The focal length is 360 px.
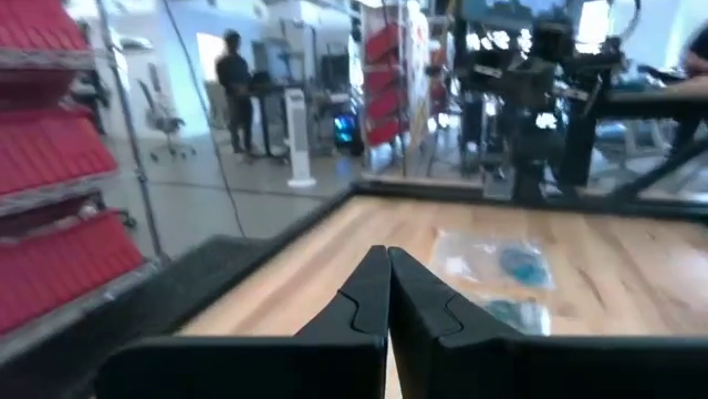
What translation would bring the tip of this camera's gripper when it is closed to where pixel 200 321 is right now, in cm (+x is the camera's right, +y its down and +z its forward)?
(-17.7, 10.8, 27.1)

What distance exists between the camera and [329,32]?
12.444ft

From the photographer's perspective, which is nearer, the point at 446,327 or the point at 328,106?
the point at 446,327

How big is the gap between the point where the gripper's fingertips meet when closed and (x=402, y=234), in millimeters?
449

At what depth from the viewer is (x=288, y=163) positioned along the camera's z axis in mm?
3717

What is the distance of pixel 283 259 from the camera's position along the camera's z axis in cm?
49.7

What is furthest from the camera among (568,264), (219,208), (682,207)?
(219,208)

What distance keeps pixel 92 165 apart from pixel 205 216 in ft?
4.874

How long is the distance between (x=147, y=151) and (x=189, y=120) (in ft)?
1.889

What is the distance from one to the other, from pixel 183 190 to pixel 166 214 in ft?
1.917

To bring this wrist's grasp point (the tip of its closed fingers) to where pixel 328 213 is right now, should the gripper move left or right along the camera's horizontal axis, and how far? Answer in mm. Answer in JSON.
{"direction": "left", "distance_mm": 62}

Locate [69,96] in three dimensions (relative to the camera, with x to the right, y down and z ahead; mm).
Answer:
(-873, -321, 1075)

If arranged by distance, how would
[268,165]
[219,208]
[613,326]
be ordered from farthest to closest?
[268,165]
[219,208]
[613,326]

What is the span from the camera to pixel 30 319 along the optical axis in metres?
0.928

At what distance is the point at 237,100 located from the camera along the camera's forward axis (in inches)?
152.65

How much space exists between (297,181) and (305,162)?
326 mm

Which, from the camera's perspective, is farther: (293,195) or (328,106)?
(328,106)

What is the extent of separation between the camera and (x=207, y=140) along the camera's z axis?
13.750ft

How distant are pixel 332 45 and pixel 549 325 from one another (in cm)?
394.6

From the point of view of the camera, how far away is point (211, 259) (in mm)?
770

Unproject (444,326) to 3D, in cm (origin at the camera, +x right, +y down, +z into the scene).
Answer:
(1.5, 2.1, 6.1)

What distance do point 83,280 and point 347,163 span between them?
2829 millimetres

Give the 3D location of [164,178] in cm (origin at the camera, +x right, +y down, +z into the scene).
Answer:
(-184.9, -22.9, 342.1)

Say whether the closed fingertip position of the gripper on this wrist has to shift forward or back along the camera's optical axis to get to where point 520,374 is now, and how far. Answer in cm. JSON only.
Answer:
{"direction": "back", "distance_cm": 7.2}

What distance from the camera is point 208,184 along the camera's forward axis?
124.59 inches

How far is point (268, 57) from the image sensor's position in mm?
3876

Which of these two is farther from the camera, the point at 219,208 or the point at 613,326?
the point at 219,208
